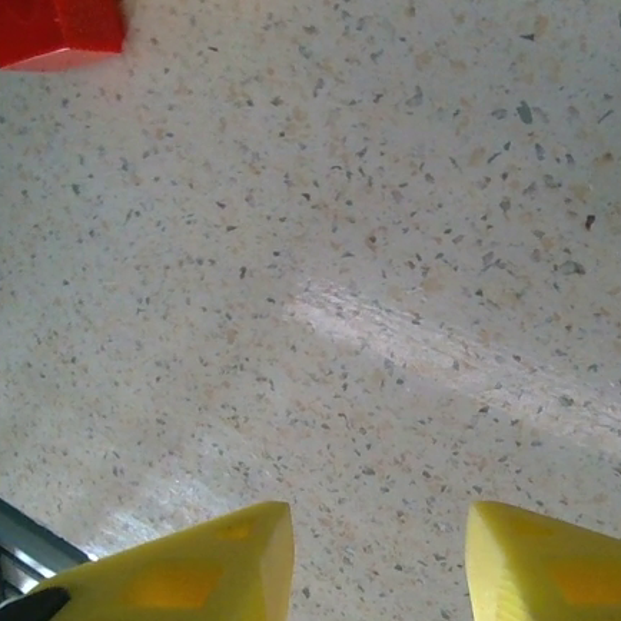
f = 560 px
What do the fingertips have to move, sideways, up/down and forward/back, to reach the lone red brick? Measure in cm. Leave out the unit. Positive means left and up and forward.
[8.8, 8.0, 9.9]
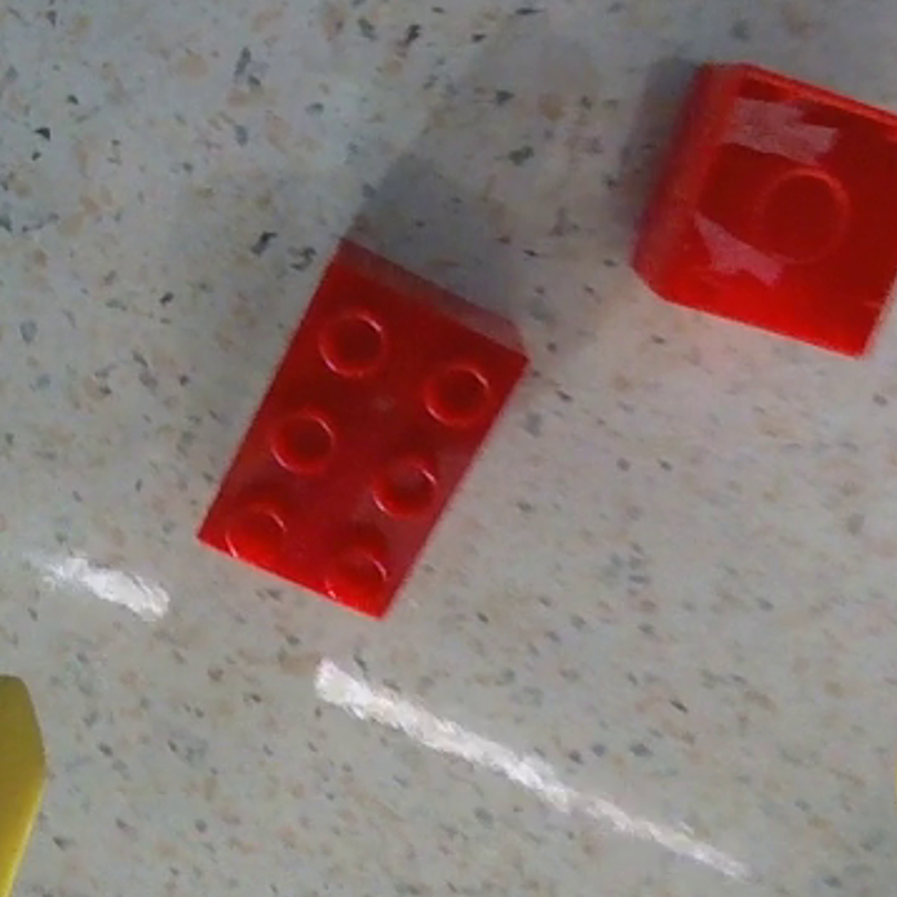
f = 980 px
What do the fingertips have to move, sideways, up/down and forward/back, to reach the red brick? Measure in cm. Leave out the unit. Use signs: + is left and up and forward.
[1.4, 0.4, 5.3]
